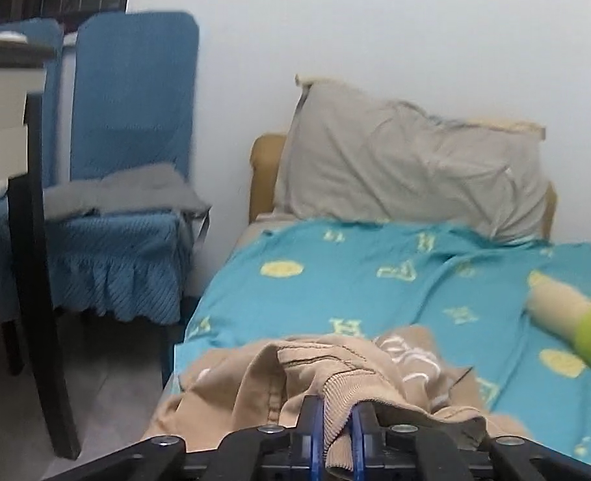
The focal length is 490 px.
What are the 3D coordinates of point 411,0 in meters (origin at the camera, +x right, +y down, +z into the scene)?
(0.308, -0.680, 1.210)

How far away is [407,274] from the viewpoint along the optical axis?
2.631ft

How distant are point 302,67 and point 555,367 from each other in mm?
1025

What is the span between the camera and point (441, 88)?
126.7cm

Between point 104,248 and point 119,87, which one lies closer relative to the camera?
point 104,248

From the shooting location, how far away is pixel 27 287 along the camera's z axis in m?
0.736

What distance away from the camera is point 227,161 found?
1357 mm

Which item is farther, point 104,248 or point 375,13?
point 375,13

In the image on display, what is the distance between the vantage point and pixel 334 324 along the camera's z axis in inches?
25.08

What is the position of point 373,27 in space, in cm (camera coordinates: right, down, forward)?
(20.3, -59.5, 123.8)

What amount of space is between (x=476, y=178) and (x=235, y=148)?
658 millimetres

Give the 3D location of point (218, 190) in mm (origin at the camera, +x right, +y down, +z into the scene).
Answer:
(-223, -145, 1379)

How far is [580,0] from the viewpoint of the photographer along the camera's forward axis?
1158 mm

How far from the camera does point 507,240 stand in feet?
3.645

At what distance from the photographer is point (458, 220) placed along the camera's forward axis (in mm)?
1108

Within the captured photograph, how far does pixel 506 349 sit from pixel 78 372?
103.1 cm

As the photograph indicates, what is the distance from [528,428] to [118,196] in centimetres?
98.4

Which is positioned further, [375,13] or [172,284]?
[375,13]

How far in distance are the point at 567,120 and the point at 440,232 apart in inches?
25.26

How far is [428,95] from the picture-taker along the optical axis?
50.14 inches

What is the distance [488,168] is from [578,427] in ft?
2.681
